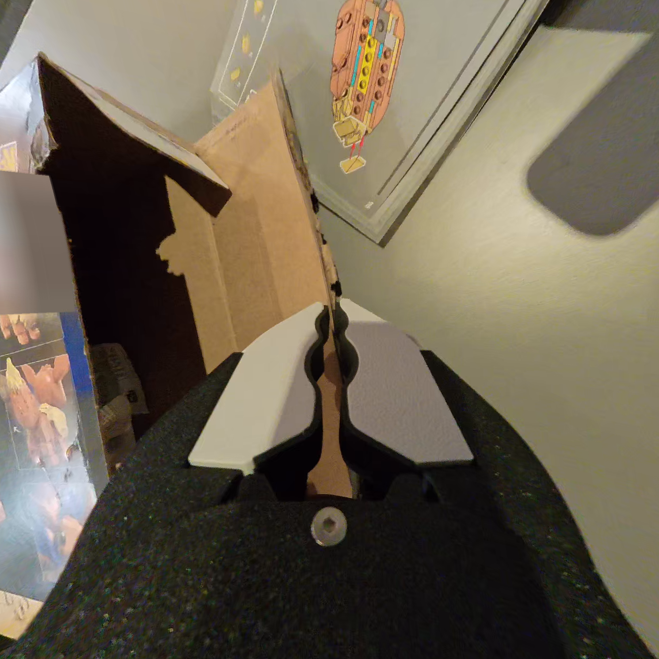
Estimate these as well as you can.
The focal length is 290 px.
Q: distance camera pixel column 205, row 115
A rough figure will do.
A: Pixel column 205, row 115 sits about 18 cm away.
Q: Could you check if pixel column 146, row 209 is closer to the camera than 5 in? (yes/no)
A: no
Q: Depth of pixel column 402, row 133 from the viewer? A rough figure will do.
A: I'd estimate 14 cm.
